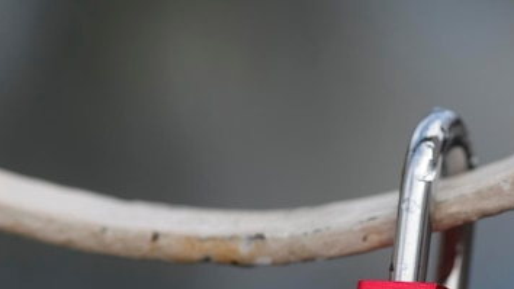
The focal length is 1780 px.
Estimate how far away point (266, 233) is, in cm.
28.4
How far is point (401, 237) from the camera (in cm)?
27.2
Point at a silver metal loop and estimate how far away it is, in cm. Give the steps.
Pixel: (420, 204)
Endpoints: (423, 281), (436, 108)
Span in the image = √((436 − 423)² + (281 − 108)²) = 173 px
Real span ≈ 2.7 cm
Depth = focal length × real span ÷ span in the image = 1780 × 2.7 ÷ 173 = 27.8 cm
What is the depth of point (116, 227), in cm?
29.0
